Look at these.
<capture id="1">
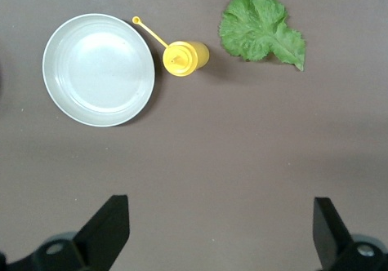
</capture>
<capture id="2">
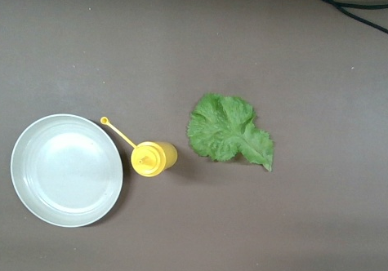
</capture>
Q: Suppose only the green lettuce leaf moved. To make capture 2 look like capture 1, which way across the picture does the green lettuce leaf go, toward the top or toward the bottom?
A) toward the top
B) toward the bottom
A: A) toward the top
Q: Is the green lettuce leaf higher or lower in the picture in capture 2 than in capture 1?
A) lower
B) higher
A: A) lower
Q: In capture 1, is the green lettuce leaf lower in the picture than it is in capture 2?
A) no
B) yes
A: A) no
